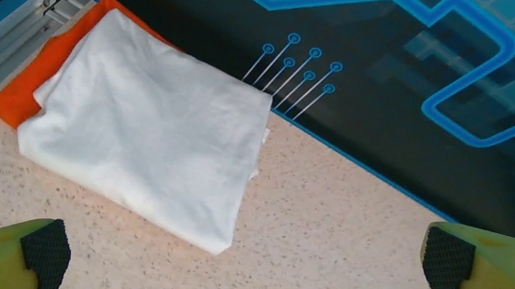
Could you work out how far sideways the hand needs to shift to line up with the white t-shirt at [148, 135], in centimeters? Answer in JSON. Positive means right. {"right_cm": -10.7}
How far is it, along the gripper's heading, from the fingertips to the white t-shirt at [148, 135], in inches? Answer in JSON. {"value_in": 11.2}
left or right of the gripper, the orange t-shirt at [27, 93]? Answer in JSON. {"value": "left"}
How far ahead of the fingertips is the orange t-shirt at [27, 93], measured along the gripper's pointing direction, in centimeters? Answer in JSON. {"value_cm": 29.0}
